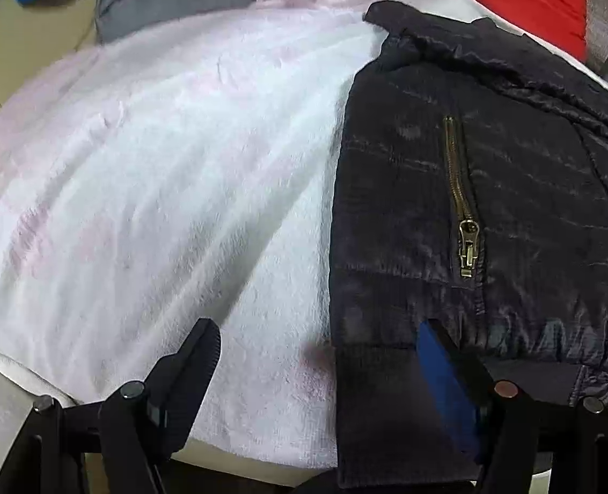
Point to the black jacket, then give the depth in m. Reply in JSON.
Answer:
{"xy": [520, 202], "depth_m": 0.178}

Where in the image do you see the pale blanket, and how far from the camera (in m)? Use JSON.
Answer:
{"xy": [144, 190], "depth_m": 0.200}

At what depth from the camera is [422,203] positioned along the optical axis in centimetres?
17.2

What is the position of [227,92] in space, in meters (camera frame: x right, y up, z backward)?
(-0.066, 0.129, -0.250)

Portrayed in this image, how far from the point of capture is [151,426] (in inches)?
2.59

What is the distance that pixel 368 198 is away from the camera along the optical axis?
174 millimetres

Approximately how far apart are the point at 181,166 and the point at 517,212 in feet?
0.728

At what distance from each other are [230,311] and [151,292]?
47 mm

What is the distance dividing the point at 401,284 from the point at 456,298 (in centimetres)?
2.9

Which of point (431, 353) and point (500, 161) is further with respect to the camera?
point (500, 161)

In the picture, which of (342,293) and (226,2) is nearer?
(342,293)

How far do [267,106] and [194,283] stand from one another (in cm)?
15.1

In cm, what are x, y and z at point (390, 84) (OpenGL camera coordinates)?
(6.7, 12.6, -22.6)

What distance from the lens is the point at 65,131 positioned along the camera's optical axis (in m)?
0.232

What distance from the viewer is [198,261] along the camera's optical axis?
174 millimetres

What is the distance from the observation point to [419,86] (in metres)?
0.233

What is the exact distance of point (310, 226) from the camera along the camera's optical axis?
7.42 inches

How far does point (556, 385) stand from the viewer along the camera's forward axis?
0.422 ft

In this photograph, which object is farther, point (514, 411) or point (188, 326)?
point (188, 326)

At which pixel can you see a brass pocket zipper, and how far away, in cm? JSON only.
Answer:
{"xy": [464, 212], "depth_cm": 16.9}
